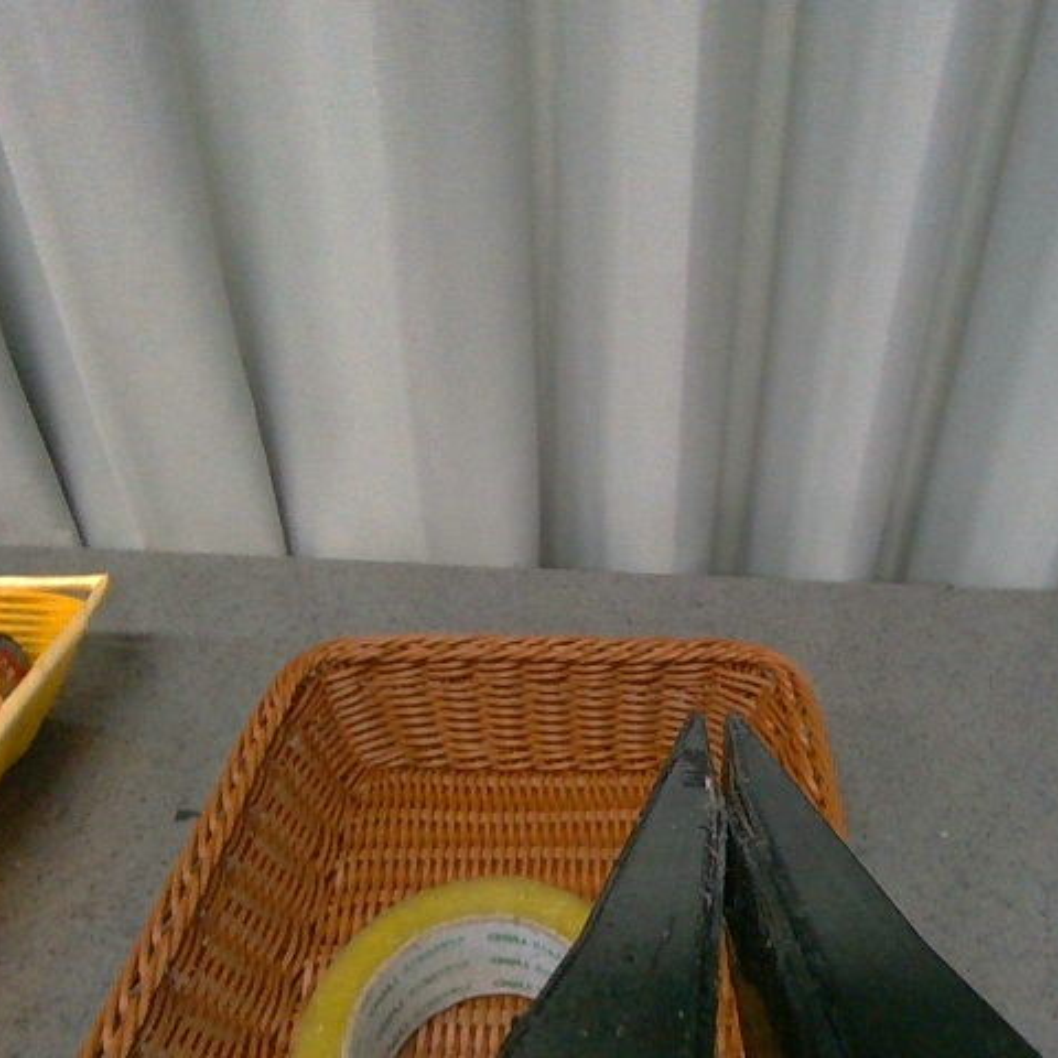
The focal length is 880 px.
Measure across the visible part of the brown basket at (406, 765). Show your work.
True size ≈ 26.4 cm
Edges: (152, 910), (779, 655)
Size in pixels = sqrt((779 - 152)^2 + (910 - 655)^2) = 677 px
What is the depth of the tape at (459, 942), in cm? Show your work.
True size ≈ 9.4 cm
Edges: (303, 1017), (582, 901)
Size in pixels = sqrt((582 - 303)^2 + (1017 - 901)^2) = 302 px
Distance from the camera = focal length * true size / size in pixels = 880 * 9.4 / 302 = 27.4 cm
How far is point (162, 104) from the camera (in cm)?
43.3
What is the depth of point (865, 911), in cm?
6.9
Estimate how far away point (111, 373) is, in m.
0.502
